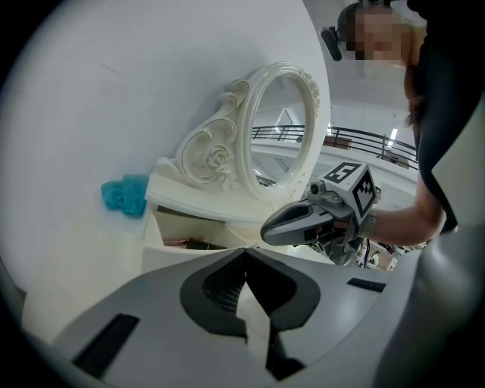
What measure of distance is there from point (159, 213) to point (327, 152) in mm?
3212

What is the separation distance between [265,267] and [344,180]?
0.157 metres

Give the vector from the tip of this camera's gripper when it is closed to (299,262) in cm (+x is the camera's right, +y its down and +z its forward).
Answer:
(3.1, -0.5, -4.2)

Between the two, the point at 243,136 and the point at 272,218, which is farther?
the point at 243,136

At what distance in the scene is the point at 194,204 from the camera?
172 millimetres

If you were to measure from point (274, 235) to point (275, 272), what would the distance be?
9.0 centimetres

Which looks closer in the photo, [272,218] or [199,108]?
[272,218]

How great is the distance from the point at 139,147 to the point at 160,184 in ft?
0.421

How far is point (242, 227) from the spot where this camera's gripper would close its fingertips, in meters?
0.347

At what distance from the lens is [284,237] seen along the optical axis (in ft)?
0.483

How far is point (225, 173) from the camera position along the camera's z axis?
0.328m

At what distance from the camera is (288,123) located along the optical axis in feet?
13.074

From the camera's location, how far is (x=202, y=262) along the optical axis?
0.247 ft

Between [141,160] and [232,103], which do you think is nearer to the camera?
[141,160]

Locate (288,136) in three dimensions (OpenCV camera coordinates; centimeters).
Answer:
(162.9, -200.9, 366.1)

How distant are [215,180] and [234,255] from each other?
0.247 metres

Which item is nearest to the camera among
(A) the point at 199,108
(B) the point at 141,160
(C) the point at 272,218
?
(C) the point at 272,218

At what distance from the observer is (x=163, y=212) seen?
15.7 cm

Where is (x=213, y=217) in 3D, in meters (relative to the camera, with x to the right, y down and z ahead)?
(-0.049, 0.039, 0.183)

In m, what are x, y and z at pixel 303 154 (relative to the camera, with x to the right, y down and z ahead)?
(0.357, -0.232, 0.614)

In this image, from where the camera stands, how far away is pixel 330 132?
2570 millimetres

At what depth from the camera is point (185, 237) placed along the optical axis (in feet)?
0.630

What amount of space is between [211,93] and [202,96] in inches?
1.19

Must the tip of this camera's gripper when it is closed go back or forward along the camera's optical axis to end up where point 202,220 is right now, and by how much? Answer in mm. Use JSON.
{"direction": "forward", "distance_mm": 102}

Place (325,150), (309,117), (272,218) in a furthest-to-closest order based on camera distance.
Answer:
(325,150) → (309,117) → (272,218)

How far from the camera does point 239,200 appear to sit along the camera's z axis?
1.310 ft

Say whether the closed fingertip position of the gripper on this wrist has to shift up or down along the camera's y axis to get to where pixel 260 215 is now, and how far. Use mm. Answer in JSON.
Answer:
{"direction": "down", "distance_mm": 46}
